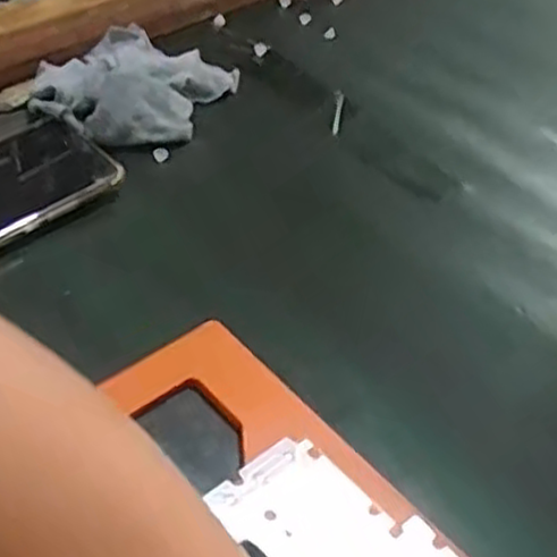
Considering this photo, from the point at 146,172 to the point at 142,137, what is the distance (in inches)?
1.06

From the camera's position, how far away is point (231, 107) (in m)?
0.61

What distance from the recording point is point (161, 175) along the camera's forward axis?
541 millimetres

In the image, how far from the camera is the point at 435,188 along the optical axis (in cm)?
59.4

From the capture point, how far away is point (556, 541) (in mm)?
548

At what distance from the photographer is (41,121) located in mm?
537

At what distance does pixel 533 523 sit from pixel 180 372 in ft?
0.89

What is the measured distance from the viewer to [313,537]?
1.219ft

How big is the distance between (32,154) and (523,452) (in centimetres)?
37.3

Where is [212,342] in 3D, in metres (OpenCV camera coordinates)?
(-0.036, 0.034, 0.442)

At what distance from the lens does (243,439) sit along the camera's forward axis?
40.5cm

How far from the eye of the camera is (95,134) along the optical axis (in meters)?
0.54

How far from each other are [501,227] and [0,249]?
0.34m

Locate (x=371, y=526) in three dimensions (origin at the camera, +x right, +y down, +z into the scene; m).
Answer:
(0.042, 0.114, 0.381)

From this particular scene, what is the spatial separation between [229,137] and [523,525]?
1.056 ft

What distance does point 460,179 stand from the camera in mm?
612

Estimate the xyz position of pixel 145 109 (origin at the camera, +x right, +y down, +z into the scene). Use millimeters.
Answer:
(-89, -112, 547)

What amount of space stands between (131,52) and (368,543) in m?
0.37
